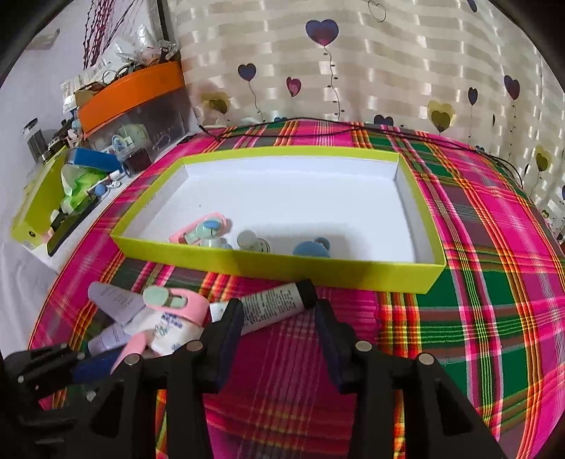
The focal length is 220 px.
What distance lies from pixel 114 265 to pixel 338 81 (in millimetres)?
493

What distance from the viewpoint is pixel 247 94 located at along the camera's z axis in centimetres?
40.5

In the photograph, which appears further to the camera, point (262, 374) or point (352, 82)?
point (352, 82)

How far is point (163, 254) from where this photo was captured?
0.163 metres

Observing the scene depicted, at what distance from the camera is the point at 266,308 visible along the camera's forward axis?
12.4cm

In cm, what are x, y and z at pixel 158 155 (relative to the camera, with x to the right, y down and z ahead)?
(-28.5, -21.6, 41.6)

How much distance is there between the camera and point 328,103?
1.263 ft

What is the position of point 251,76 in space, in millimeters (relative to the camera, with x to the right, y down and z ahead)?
(-65, -385, 372)

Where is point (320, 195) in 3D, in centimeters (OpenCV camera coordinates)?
(4.1, -5.2, 21.1)

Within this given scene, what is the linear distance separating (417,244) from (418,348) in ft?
0.275

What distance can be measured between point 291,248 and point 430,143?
367 millimetres

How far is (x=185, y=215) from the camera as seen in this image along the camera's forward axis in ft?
0.725

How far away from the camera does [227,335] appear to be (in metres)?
0.085

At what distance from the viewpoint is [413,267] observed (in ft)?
0.361

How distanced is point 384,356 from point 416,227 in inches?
4.99

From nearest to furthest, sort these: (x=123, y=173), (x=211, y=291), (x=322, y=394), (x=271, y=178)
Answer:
(x=322, y=394), (x=211, y=291), (x=271, y=178), (x=123, y=173)

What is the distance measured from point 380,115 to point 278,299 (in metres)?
0.439

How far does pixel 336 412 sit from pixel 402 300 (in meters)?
0.085

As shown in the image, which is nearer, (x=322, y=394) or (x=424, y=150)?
(x=322, y=394)

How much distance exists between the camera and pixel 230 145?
0.357 meters

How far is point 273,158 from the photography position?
0.237 m

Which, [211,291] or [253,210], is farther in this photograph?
[253,210]

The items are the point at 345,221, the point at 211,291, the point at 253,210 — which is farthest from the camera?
the point at 253,210
